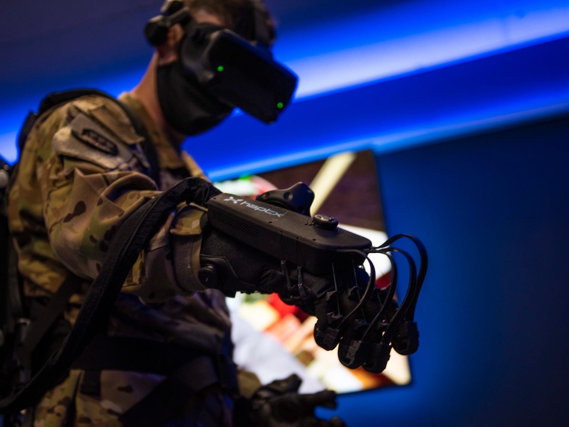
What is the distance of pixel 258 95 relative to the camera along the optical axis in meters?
1.40

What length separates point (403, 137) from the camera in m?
3.01

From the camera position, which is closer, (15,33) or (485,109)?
(15,33)

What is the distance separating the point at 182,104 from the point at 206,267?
2.45ft

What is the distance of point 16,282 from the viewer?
3.98 feet

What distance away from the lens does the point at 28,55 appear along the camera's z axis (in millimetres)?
2474

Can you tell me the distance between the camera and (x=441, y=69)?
2683mm

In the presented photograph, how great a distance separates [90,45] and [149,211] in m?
1.91

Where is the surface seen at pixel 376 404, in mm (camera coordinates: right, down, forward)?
(402, 835, 2676)

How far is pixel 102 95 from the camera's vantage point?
1248 millimetres

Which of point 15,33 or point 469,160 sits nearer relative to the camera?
point 15,33

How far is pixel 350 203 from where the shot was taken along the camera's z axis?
282cm

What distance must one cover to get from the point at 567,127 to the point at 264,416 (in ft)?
7.05

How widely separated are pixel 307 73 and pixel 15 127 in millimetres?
1454

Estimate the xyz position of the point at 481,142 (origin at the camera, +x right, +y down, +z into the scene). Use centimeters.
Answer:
(94, -34, 294)

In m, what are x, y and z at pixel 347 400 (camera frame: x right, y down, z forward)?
(0.28, 0.84, 2.73)

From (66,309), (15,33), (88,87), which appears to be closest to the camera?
(66,309)

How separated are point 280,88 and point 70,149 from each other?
1.92 ft

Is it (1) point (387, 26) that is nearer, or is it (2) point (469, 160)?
(1) point (387, 26)

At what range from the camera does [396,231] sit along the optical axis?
292 cm

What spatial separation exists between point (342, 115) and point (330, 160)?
0.22 meters

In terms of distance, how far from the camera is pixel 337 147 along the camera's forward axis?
121 inches

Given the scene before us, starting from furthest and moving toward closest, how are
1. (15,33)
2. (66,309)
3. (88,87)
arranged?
(88,87)
(15,33)
(66,309)
